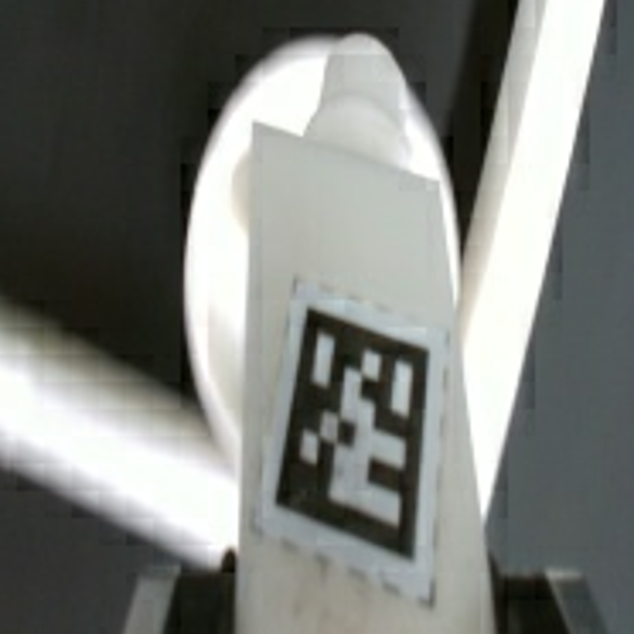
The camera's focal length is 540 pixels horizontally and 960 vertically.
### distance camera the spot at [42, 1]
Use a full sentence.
The scene depth at the spot at [42, 1] is 21.6cm.

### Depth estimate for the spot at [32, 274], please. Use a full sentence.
The spot at [32, 274] sits 22.1cm from the camera.

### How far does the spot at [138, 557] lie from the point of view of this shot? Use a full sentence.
The spot at [138, 557] lies at roughly 23.0cm from the camera.

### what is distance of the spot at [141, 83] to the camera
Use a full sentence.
The z-distance from the camera to the spot at [141, 83] is 21.9cm.

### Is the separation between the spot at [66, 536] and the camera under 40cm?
Yes.

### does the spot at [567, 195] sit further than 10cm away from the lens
Yes.

